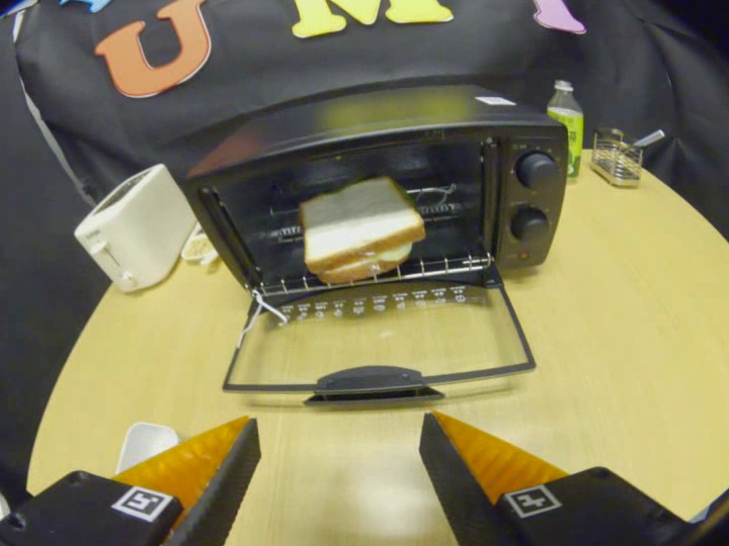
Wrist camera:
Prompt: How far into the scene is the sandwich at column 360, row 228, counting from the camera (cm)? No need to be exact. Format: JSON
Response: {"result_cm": 29}

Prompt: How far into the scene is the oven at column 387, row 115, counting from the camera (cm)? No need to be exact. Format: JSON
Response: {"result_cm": 26}

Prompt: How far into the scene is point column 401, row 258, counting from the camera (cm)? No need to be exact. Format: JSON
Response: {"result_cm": 29}

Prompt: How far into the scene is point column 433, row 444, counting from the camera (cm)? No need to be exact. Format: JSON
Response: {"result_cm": 13}

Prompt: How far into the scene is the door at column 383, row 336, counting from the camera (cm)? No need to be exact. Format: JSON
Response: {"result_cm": 32}

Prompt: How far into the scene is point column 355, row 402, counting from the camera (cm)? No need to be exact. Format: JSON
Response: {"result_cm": 25}

